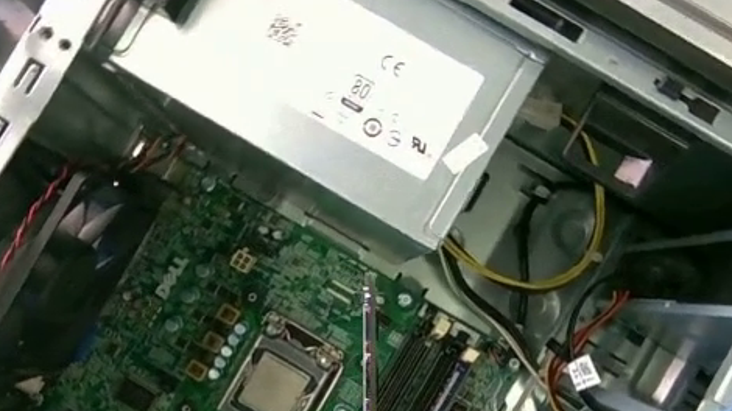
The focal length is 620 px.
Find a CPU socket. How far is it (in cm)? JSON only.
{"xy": [292, 368], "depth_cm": 34.7}
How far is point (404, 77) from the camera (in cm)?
21.6
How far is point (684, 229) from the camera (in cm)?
32.5
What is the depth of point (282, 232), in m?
0.36
